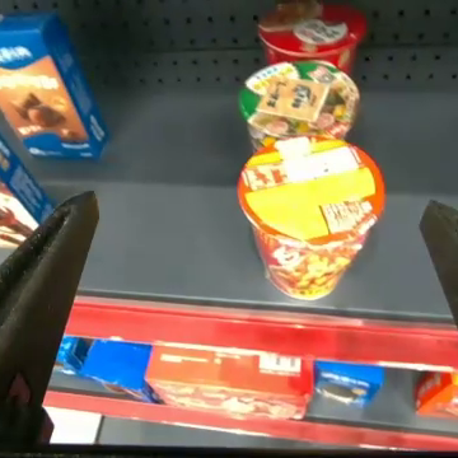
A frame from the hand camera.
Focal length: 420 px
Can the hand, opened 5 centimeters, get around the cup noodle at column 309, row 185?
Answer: no
